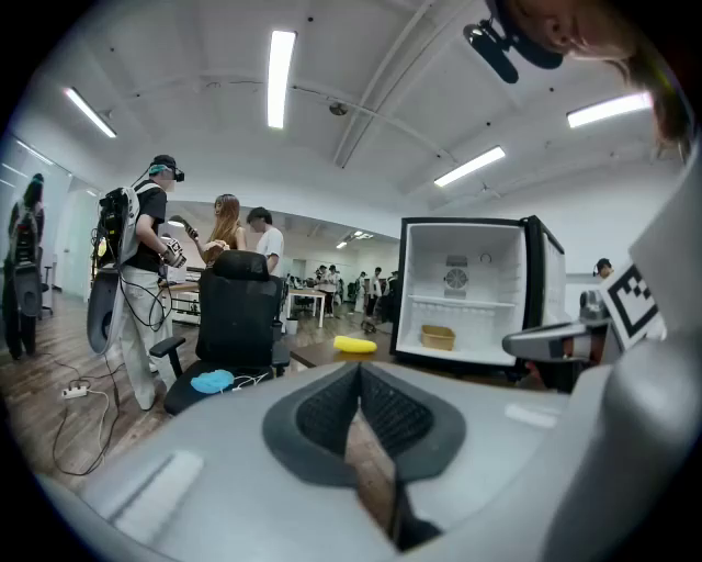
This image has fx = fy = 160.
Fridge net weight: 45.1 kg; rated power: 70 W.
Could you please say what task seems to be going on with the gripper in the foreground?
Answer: Someone seems to be using the gripper to move items into or out of the small fridge.
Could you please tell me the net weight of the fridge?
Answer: 45.1 kg
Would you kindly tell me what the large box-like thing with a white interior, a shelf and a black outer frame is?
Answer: A small open fridge.
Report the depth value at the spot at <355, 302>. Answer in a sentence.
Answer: It's 5.23 m away.
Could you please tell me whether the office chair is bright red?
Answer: No, it's black.
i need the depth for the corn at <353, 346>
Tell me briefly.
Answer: Looks like 0.57 m.
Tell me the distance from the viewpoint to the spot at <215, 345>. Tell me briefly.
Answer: Around 0.77 m.
